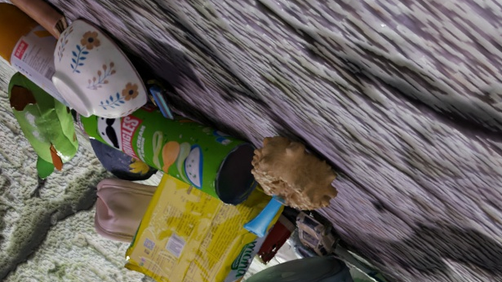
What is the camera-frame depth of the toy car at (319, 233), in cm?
92.6
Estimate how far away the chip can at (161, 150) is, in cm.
84.4
